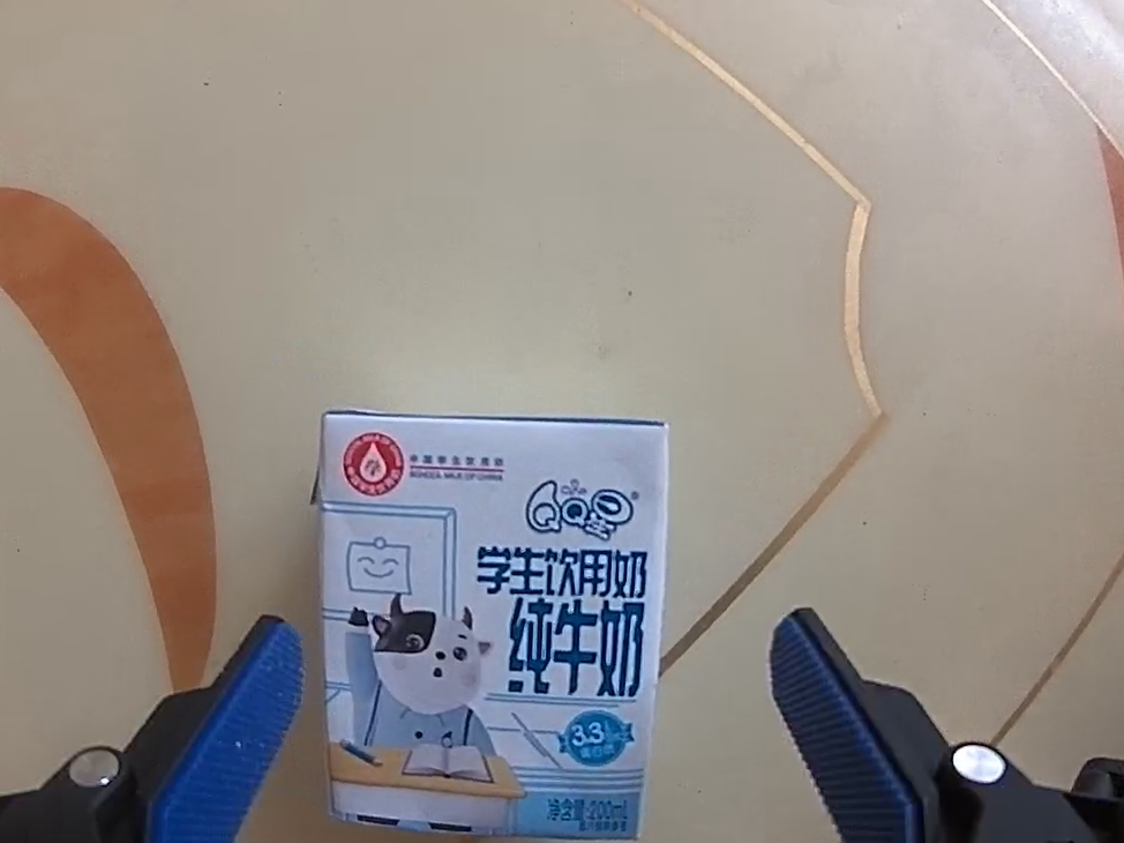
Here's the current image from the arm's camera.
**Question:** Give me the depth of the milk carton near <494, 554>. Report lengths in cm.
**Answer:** Around 12.5 cm.

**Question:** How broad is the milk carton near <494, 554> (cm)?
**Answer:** roughly 6.3 cm

